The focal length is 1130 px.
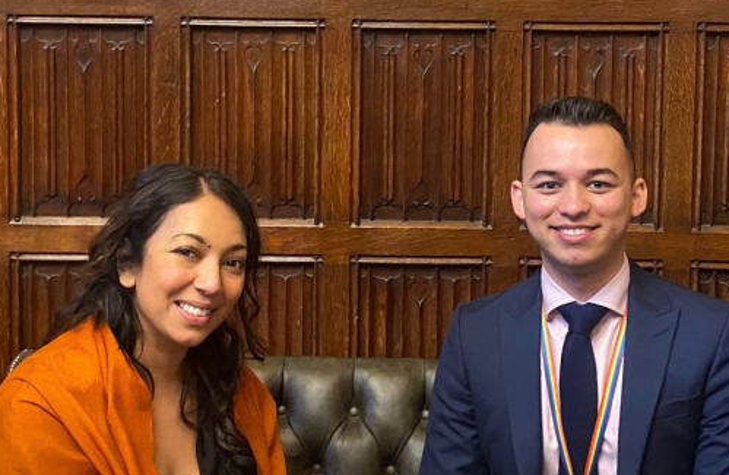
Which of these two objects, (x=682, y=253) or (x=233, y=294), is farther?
(x=682, y=253)

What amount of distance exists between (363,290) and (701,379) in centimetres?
112

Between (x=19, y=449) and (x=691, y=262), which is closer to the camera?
(x=19, y=449)

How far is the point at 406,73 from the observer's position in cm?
314

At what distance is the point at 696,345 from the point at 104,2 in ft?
5.97

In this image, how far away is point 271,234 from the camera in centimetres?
314

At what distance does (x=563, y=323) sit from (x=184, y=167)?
2.79ft

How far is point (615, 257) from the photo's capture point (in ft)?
7.69

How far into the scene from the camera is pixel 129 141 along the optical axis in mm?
3155

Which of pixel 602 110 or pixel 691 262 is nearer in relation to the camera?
pixel 602 110

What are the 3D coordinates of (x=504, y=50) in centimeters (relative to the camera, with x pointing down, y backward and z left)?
(-51, -310, -38)

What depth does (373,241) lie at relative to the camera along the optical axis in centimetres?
315

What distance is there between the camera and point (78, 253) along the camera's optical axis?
124 inches

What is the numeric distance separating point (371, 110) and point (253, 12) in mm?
419

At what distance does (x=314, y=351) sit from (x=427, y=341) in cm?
32

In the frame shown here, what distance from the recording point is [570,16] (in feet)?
10.1

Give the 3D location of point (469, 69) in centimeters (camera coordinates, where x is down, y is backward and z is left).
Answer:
(-46, -313, -29)

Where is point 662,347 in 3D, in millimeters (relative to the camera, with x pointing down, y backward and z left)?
(224, -2312, -609)

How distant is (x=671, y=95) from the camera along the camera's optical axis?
309 cm

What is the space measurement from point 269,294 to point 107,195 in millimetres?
530

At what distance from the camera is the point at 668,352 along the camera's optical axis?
231 cm
